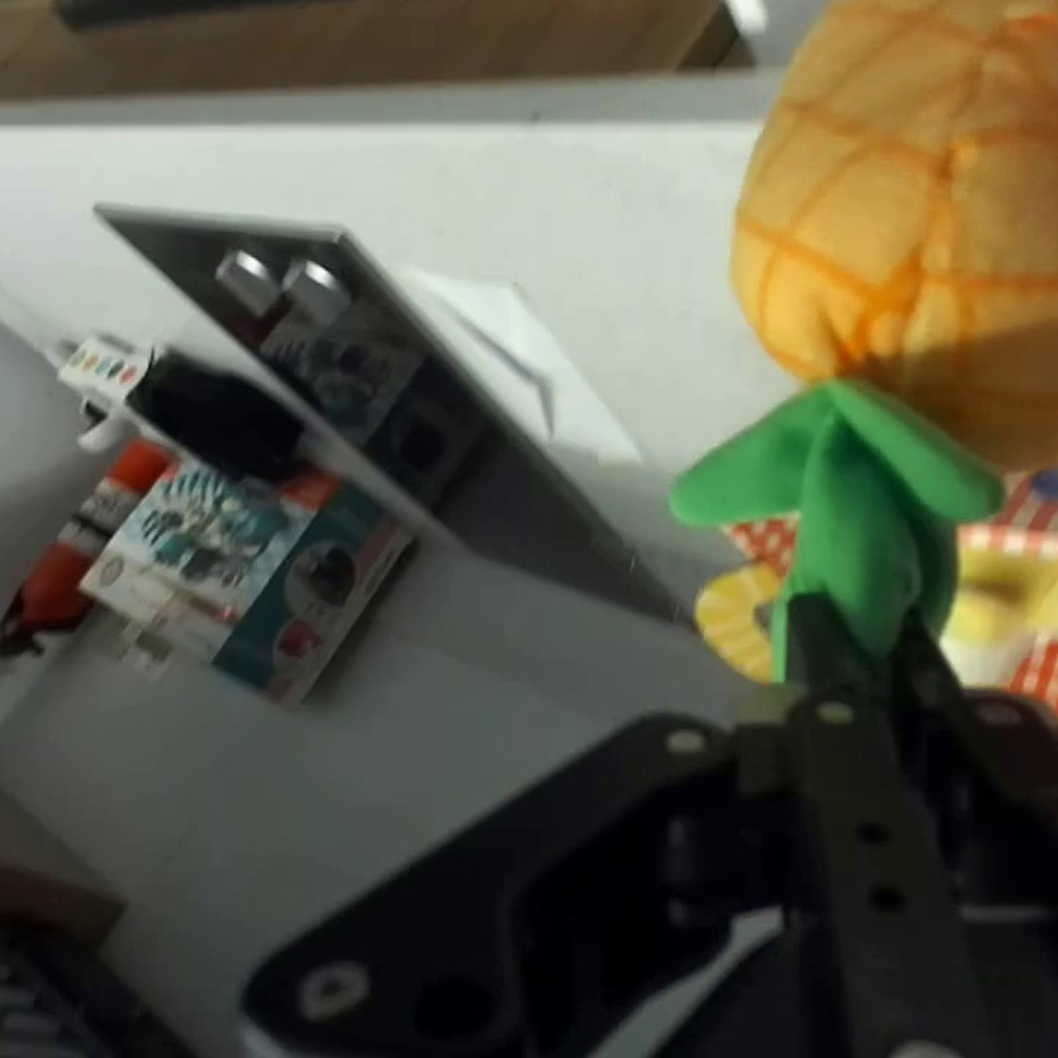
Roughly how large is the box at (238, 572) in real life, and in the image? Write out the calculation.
Physical size ≈ 22.8 cm
Edges: (184, 653), (306, 474)
Size in pixels = √((306 − 184)² + (653 − 474)²) = 217 px
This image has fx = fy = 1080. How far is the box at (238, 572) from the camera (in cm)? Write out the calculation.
Distance from the camera = focal length × physical size ÷ size in pixels = 1080 × 22.8 ÷ 217 = 113.5 cm
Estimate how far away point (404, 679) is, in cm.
120.0
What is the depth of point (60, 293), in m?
1.10
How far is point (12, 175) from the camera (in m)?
0.84
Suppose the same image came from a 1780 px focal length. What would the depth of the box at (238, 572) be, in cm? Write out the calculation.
Distance from the camera = focal length × physical size ÷ size in pixels = 1780 × 22.8 ÷ 217 = 187.0 cm
